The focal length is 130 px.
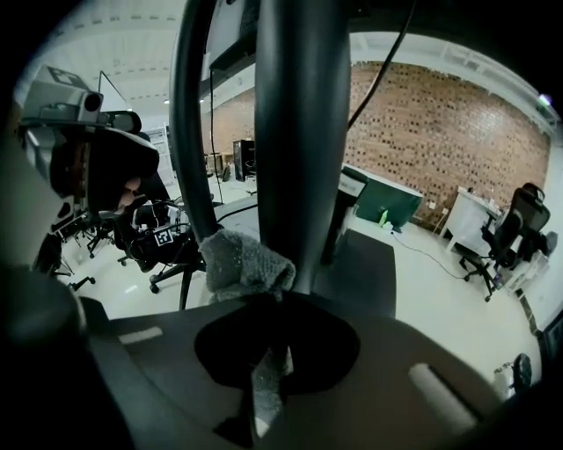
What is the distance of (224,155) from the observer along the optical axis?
3606 millimetres

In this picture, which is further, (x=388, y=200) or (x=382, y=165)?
(x=382, y=165)

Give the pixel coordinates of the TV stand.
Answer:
(300,131)

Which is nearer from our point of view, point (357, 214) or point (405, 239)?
point (405, 239)

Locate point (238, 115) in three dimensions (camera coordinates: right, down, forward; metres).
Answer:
(-1.207, -3.042, 2.967)

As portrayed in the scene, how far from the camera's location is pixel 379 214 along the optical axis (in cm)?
155.2

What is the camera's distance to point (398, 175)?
5.264 feet

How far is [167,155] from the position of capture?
295.9 cm

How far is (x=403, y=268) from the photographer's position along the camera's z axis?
94.6 centimetres

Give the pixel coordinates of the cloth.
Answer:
[241,264]

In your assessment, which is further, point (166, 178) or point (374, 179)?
point (166, 178)

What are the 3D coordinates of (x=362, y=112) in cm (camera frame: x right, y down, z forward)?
(124.8, -174.7, 150.6)

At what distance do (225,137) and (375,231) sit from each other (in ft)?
15.142

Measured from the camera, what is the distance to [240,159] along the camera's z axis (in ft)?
9.285

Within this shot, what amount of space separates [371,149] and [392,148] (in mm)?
330

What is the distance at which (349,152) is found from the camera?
1.938 metres

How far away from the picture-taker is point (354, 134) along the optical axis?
5.737 feet

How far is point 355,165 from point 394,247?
147.8 centimetres

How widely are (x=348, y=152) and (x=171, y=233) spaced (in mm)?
2511
